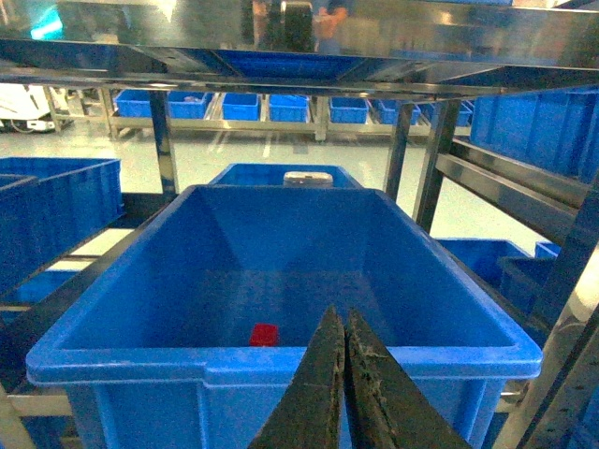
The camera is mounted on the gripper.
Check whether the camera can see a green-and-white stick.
No.

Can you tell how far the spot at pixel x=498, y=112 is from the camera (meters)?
Depth: 1.010 meters.

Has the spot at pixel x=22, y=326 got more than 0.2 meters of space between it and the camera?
Yes.

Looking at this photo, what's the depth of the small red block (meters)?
Depth: 0.490 meters.

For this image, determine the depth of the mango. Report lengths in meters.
There isn't a mango in this view.

